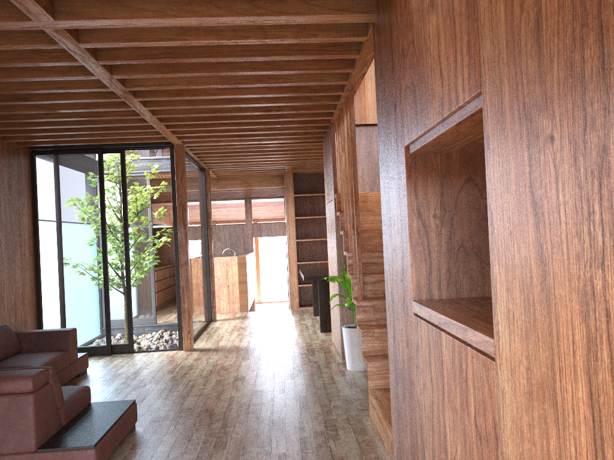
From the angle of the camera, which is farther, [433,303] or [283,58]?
[283,58]

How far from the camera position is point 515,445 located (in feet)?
4.12

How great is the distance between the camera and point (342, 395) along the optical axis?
3977 millimetres

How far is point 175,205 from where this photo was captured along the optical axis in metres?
5.94

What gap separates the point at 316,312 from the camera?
8.00 m

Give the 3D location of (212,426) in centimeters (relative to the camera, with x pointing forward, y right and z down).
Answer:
(344, -67, 125)

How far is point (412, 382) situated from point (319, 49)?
6.68ft

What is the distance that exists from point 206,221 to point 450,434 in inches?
258

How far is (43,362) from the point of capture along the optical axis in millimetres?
4224

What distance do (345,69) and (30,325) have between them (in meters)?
4.38

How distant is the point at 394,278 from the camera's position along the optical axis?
2.54 metres

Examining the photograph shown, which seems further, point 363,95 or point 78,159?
point 363,95

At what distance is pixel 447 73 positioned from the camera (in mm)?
1621

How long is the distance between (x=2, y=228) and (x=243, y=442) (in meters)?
3.54

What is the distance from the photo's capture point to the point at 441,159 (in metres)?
2.22

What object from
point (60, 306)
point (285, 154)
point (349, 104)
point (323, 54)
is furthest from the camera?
point (285, 154)

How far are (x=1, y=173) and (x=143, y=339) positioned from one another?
10.1 ft

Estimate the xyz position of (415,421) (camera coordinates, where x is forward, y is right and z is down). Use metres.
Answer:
(2.24, 0.42, 0.80)

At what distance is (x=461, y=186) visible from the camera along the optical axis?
2.23 metres

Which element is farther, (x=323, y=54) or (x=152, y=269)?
(x=152, y=269)

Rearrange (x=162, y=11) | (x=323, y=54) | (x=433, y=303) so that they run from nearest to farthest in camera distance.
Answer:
1. (x=433, y=303)
2. (x=162, y=11)
3. (x=323, y=54)

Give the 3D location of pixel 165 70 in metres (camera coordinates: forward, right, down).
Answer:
(3.44, -0.97, -1.05)

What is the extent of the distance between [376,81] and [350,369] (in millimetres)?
2788
